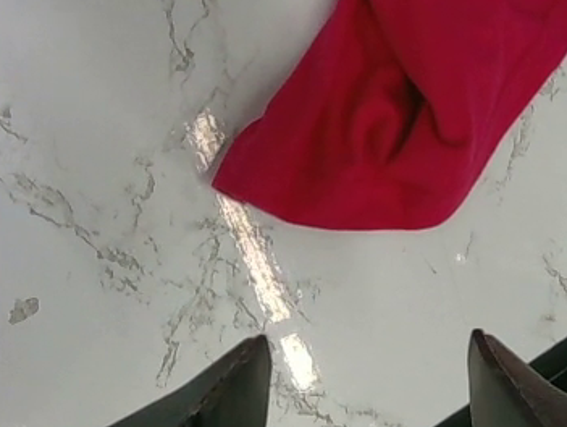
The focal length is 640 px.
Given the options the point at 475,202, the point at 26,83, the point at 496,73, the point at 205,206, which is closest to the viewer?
the point at 26,83

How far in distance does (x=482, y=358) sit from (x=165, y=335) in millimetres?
150

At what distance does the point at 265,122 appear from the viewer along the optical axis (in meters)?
0.241

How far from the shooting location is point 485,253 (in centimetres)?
30.2

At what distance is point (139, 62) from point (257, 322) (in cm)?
10.8

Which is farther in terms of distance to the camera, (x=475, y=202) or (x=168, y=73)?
(x=475, y=202)

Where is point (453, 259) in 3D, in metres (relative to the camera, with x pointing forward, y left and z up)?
(0.295, -0.081, -0.022)

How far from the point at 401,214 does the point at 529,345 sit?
11.9 centimetres

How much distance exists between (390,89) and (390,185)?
0.125 ft

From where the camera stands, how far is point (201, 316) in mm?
252

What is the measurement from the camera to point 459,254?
0.970ft

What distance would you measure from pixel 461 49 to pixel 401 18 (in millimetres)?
29

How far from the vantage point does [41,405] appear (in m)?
0.234

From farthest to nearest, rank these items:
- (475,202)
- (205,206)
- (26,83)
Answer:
(475,202) → (205,206) → (26,83)

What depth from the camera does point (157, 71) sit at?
237 millimetres

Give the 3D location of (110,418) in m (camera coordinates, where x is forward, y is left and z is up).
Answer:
(0.243, 0.065, -0.077)

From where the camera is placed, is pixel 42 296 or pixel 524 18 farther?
pixel 524 18

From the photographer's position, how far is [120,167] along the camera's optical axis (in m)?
0.236

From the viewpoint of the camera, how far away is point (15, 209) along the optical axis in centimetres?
22.5

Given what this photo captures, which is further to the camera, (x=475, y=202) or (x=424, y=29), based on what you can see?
(x=475, y=202)

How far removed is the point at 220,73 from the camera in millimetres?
245

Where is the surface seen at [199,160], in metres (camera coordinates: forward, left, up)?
(0.246, 0.030, 0.019)

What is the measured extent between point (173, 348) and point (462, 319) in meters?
0.140
